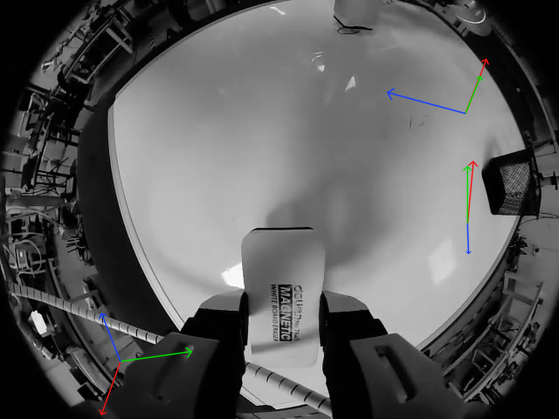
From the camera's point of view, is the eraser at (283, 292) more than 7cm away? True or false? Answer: True
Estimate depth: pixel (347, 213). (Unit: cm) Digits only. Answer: 15.2
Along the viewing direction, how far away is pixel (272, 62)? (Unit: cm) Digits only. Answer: 15.5
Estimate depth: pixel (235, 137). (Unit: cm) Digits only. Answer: 15.7
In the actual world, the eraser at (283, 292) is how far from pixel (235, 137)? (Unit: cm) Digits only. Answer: 13.8
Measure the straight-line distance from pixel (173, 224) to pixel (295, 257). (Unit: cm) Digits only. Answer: 13.5
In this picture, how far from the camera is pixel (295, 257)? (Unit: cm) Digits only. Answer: 9.6
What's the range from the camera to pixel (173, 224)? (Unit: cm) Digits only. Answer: 16.2
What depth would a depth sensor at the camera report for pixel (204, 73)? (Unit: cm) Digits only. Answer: 16.0
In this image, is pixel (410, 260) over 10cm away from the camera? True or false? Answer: True
